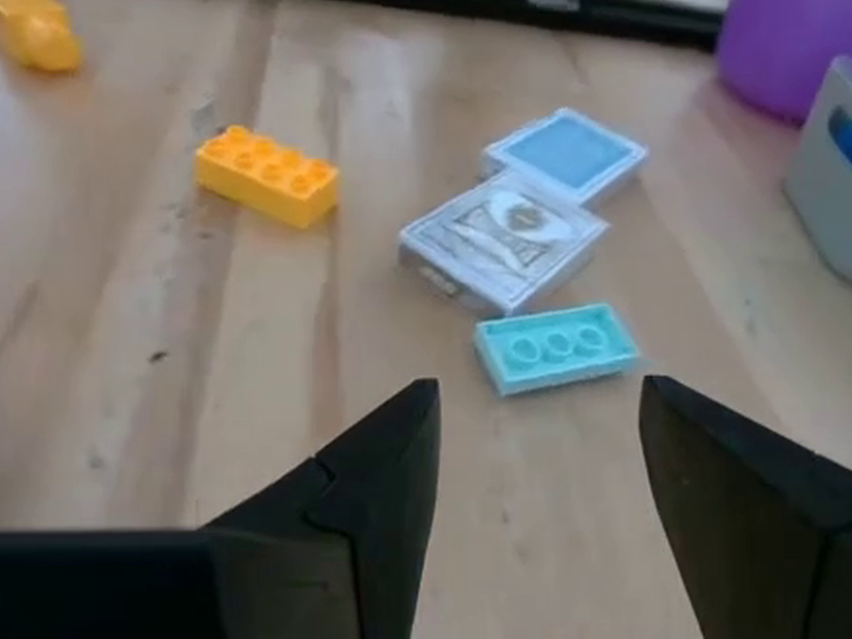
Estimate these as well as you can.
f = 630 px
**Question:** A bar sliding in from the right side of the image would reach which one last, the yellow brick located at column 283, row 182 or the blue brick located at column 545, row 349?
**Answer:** the yellow brick

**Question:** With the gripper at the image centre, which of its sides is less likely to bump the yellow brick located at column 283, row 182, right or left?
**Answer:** right

